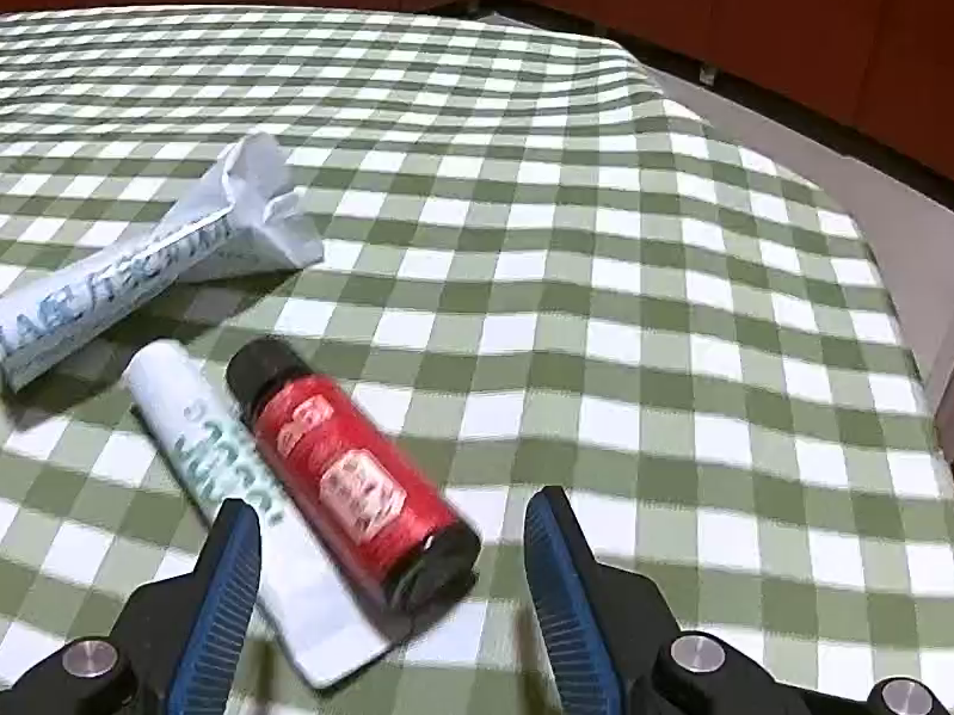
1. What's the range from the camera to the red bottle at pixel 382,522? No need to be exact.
about 13 centimetres
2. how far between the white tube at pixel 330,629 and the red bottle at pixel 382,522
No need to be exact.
about 3 centimetres
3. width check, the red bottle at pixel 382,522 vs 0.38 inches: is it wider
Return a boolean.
true
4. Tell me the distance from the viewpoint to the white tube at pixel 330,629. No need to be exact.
about 14 centimetres
